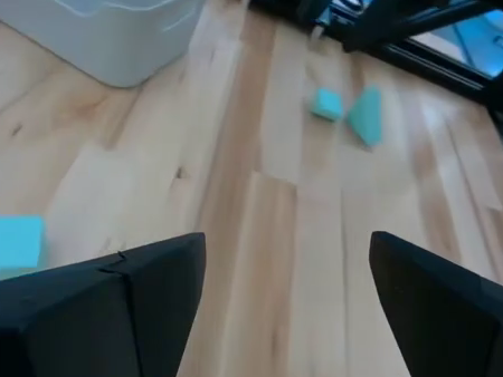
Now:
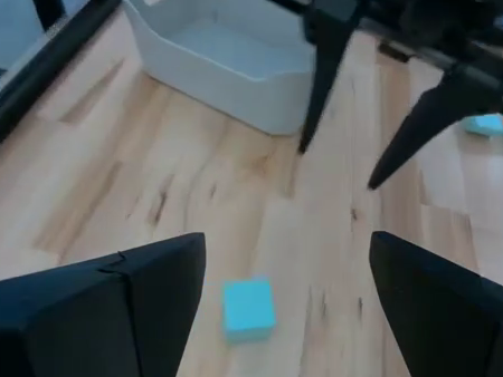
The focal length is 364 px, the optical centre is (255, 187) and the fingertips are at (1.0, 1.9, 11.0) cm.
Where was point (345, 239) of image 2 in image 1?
[163, 195]
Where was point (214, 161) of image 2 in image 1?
[27, 99]
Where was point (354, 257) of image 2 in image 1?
[172, 214]
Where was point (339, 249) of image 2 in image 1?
[153, 204]
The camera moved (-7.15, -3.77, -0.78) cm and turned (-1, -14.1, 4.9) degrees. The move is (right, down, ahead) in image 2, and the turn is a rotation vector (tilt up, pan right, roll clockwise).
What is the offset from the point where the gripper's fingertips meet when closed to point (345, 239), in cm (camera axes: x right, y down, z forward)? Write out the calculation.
Same point in image 1: (163, 195)
Lens distortion: small
Without the rotation = (163, 195) rotated by (1, 14.1, -4.9) degrees = (255, 192)
Shift in x = 255 − 345 = -90 px
Pixels from centre = 255 − 255 = 0 px
Depth = (focal length × move right − pixels from centre × move ahead) / shift = (364 × (-7.15) − 0 × (-0.78)) / (-90) = (-2602.6 − 0) / (-90) = -2602.6 / (-90) = 28.9 cm
Right of the camera = (x − centre x) × depth / focal length = (345 − 255) × 28.9 / 364 = 7.1 cm
Down from the camera = (y − centre y) × depth / focal length = (239 − 187) × 28.9 / 364 = 4.1 cm
From the fingertips = (right, down, depth) − fingertips = (7.1, 4.1, 28.9) − (1.0, 1.9, 11.0) = (6.1, 2.2, 17.9) cm
Between the fingers? no
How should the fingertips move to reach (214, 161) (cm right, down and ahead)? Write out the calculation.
Same point in image 1: (27, 99)
Lens distortion: small
Without the rotation = (27, 99) rotated by (1, 14.1, -4.9) degrees = (130, 117)
Shift in x = 130 − 214 = -84 px
Pixels from centre = 130 − 255 = -125 px
Depth = (focal length × move right − pixels from centre × move ahead) / shift = (364 × (-7.15) − (-125) × (-0.78)) / (-84) = (-2602.6 − 97.5) / (-84) = -2700.1 / (-84) = 32.1 cm
Right of the camera = (x − centre x) × depth / focal length = (214 − 255) × 32.1 / 364 = -3.6 cm
Down from the camera = (y − centre y) × depth / focal length = (161 − 187) × 32.1 / 364 = -2.3 cm
From the fingertips = (right, down, depth) − fingertips = (-3.6, -2.3, 32.1) − (1.0, 1.9, 11.0) = (-4.6, -4.2, 21.1) cm
Between the fingers? no
